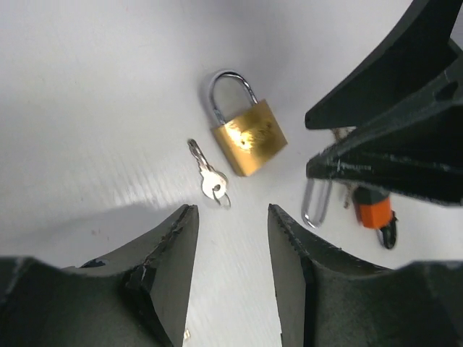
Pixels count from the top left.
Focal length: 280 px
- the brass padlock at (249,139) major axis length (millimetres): 70
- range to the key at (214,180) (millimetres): 197
